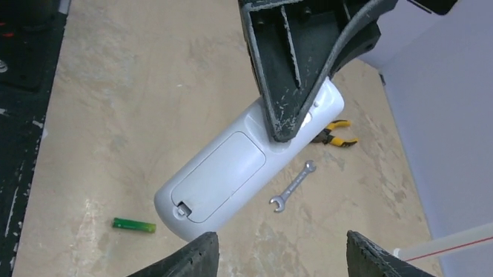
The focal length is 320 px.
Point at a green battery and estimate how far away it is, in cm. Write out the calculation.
Location: (124, 224)
Endpoints: (113, 222), (155, 228)
Size in pixels = sqrt((155 - 113)^2 + (228 - 222)^2) = 42 px
Physical size: about 4.2 cm
Depth = focal length * physical size / size in pixels = 320 * 4.2 / 42 = 32.0 cm
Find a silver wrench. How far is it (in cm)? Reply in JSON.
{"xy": [279, 199], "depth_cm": 48.3}
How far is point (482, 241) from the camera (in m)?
0.42
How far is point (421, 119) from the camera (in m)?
0.81
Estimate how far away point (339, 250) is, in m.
0.52
